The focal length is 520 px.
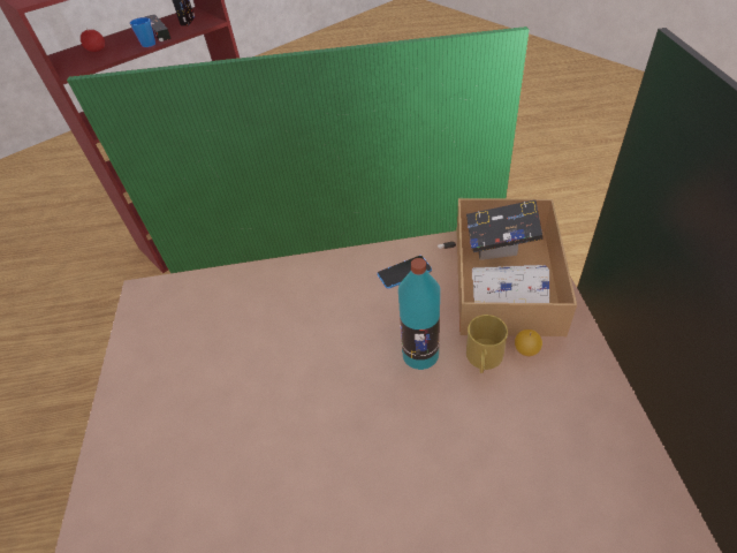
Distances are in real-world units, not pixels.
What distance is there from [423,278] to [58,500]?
1740 mm

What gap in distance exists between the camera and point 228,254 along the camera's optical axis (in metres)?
1.872

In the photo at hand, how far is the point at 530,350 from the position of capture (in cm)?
116.6

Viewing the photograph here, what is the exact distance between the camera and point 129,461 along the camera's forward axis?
1.126m

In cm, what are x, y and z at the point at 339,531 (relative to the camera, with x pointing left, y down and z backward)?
(5.3, 48.0, -98.4)

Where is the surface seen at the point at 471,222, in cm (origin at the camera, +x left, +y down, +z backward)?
(-27.2, -14.0, -134.3)

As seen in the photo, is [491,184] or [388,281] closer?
[388,281]

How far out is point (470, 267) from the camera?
1.408 meters

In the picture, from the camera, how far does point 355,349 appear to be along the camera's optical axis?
126.3 cm

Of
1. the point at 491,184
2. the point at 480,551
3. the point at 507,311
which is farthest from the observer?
the point at 491,184

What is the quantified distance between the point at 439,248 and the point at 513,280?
315 mm

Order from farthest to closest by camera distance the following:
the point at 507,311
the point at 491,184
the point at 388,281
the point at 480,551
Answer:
the point at 491,184
the point at 388,281
the point at 507,311
the point at 480,551

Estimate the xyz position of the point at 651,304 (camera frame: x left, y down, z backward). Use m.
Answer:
(-0.767, 0.077, -1.351)

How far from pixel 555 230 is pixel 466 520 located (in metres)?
0.754

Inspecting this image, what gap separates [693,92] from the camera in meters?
1.065

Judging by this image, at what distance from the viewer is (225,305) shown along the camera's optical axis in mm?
1398

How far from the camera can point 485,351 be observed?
112.7cm

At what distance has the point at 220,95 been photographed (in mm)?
1452

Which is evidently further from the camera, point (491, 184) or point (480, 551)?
point (491, 184)

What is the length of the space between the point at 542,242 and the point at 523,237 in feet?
0.652

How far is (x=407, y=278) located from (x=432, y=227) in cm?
89.6

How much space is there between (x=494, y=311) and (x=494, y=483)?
37.4 cm
